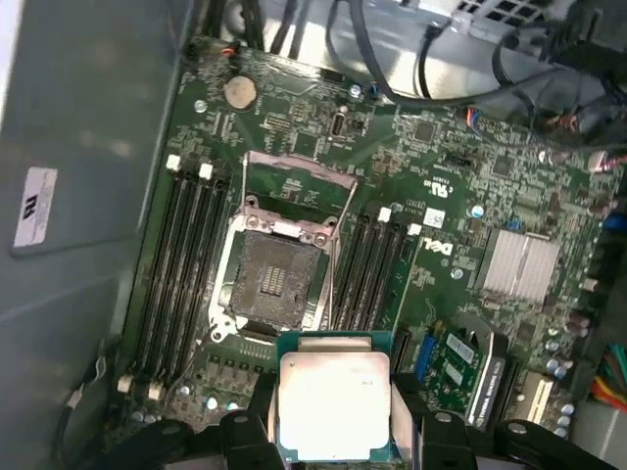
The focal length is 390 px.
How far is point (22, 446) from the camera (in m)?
0.183
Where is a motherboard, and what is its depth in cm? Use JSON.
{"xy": [316, 205], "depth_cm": 26.1}
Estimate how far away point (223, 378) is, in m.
0.265
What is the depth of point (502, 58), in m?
0.270
